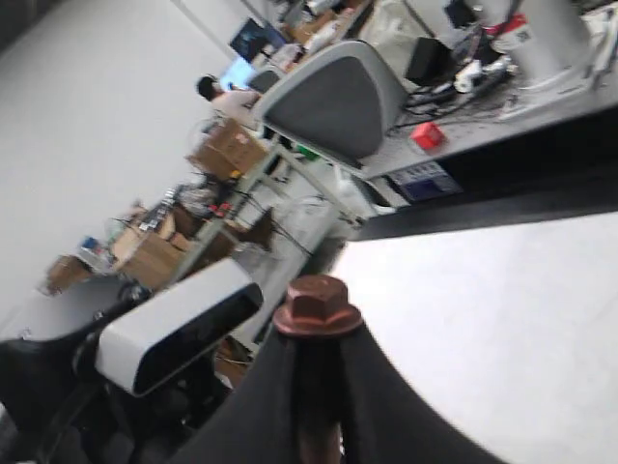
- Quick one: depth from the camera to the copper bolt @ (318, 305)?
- 10.1 centimetres
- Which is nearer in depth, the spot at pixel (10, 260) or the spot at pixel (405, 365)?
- the spot at pixel (405, 365)
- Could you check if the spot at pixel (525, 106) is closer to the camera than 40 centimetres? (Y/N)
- N
